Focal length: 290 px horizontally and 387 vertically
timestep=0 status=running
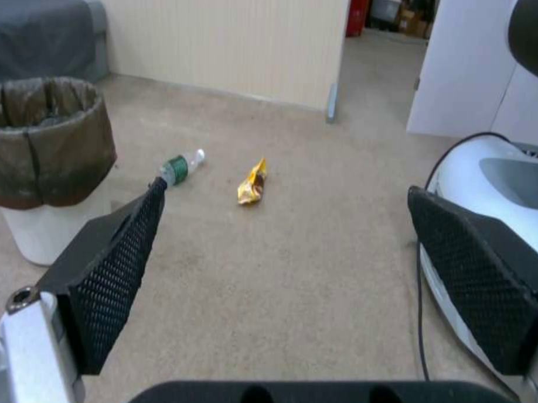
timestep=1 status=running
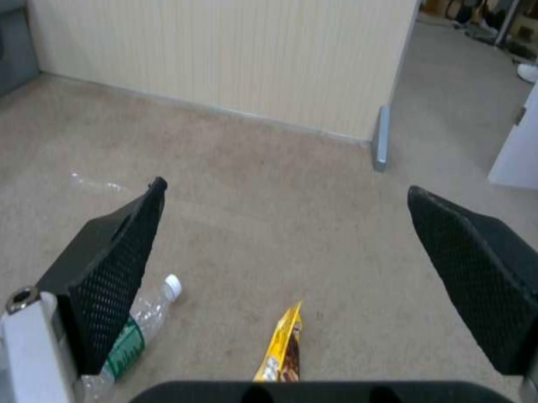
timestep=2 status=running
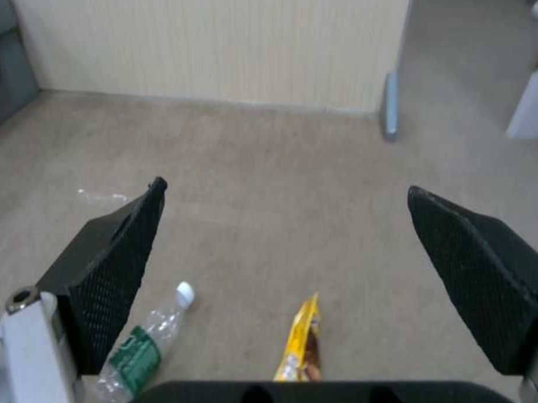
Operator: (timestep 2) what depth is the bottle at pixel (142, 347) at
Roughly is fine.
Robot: Its depth is about 40 cm.
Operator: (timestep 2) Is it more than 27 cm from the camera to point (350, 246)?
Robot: yes
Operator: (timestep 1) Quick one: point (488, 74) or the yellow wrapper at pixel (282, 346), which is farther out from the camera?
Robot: Probably point (488, 74).
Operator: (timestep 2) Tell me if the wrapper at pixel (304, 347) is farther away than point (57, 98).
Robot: no
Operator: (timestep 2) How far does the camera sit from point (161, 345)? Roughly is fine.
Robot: Roughly 43 cm from the viewpoint.
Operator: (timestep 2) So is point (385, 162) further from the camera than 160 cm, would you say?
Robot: no
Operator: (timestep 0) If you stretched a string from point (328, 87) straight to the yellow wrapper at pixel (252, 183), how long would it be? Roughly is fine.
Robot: It comes to 75 cm.
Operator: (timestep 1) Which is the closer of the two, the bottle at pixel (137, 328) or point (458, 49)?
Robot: Looks like the bottle at pixel (137, 328).
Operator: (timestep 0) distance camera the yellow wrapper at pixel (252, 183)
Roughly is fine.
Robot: It's 92 cm away.
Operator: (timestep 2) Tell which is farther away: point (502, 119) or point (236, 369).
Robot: Point (502, 119) is farther.
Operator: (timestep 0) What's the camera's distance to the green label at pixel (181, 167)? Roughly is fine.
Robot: Close to 89 cm.
